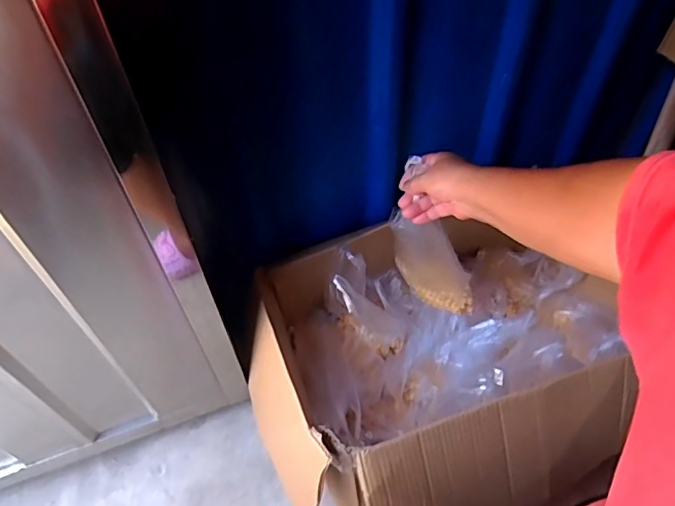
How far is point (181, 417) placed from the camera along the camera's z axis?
2.550ft

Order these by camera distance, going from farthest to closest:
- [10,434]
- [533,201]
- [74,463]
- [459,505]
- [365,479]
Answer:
1. [74,463]
2. [10,434]
3. [459,505]
4. [365,479]
5. [533,201]

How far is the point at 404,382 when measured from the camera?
80.9 cm

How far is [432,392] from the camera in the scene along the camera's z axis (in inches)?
29.93

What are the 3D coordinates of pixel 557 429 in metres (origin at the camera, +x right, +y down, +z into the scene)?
(0.262, 0.210, 0.576)

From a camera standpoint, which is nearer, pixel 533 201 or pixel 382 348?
pixel 533 201

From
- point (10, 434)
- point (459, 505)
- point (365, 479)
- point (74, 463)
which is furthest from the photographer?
point (74, 463)

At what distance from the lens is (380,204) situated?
2.526 feet

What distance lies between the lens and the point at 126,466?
2.563ft

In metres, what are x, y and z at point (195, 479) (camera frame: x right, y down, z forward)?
(-0.224, 0.357, 0.764)

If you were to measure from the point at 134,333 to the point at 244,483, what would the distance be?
13.26 inches

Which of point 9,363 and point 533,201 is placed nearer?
point 533,201

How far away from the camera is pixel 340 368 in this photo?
744mm

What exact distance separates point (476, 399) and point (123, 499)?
56.5 cm

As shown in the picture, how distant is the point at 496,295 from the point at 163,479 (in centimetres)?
63.4

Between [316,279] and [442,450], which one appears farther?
[316,279]

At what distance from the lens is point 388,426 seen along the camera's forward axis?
715 millimetres

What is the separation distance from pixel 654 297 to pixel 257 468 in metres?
0.681

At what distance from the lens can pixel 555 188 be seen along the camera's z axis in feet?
1.400

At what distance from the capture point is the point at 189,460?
0.781 m

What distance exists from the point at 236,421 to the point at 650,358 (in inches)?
27.71

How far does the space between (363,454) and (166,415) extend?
0.372 metres

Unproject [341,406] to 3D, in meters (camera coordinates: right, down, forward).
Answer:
(0.005, 0.212, 0.669)
